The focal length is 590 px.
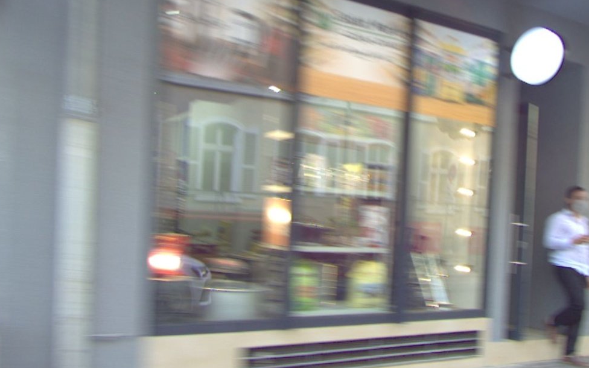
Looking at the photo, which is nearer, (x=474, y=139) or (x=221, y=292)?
(x=221, y=292)

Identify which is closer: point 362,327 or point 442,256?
point 362,327

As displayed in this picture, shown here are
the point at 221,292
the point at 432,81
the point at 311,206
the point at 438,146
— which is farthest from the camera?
the point at 311,206

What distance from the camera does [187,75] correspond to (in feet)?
14.1

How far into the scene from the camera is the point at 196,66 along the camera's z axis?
4.39 m

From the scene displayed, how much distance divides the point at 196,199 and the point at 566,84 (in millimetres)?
8583

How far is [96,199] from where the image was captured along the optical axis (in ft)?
12.9

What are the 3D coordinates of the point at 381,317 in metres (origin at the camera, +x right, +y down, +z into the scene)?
(0.77, 1.13, 5.17)

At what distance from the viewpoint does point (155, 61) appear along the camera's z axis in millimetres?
4168

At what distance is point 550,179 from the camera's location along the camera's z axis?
6780 mm

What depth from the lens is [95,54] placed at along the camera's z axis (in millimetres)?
3968

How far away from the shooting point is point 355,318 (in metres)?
5.05

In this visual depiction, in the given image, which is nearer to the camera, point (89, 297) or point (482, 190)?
point (89, 297)

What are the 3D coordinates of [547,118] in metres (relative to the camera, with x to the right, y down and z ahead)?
(2.91, -0.71, 6.92)

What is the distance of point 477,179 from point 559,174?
1287 millimetres

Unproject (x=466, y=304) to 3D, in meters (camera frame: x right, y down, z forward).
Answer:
(1.77, 1.20, 6.08)

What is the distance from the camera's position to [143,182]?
409cm

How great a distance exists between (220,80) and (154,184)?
1.00 m

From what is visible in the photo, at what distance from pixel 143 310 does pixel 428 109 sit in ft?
10.0

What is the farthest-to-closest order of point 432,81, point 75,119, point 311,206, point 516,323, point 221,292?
point 311,206 > point 516,323 > point 432,81 > point 221,292 > point 75,119

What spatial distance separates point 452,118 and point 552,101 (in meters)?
1.93

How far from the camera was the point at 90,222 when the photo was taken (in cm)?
391

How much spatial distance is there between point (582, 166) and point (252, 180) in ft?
21.7
